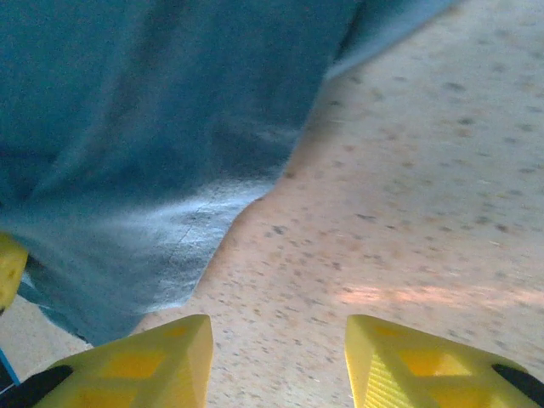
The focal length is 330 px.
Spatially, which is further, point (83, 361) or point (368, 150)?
point (368, 150)

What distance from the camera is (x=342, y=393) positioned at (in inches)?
6.37

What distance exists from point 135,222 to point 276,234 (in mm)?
69

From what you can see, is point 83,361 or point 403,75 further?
point 403,75

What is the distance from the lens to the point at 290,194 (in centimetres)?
13.7

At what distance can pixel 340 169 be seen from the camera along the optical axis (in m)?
0.123

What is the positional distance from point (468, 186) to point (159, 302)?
6.85 inches

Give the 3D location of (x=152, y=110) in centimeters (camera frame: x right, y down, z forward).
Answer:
(-5.3, -4.3, 14.6)

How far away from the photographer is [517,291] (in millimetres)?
107

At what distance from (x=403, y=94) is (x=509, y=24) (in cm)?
3.0

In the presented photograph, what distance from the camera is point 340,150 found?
4.73 inches

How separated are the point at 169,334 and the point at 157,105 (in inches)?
4.04

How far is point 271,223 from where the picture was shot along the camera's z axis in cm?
14.7

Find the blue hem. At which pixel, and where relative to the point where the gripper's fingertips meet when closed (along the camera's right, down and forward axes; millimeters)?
[128,127], offset (-68, -71, 60)

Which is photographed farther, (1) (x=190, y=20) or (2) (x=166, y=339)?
(1) (x=190, y=20)

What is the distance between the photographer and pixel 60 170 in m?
0.169

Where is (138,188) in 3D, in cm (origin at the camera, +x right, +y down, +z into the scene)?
(-6.1, -0.9, 15.0)

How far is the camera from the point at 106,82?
0.151m
